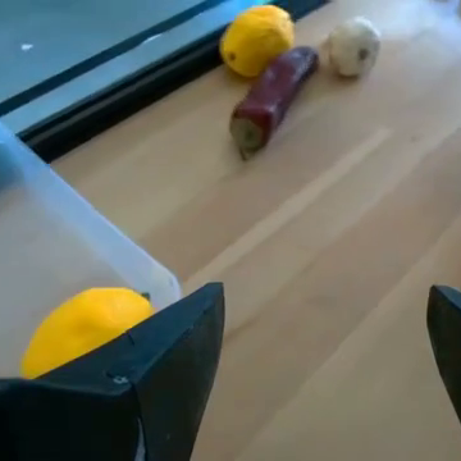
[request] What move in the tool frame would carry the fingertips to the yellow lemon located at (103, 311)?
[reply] left 9.3 centimetres / down 4.5 centimetres / forward 7.3 centimetres
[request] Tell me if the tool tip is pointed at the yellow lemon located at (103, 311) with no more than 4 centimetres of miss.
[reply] no
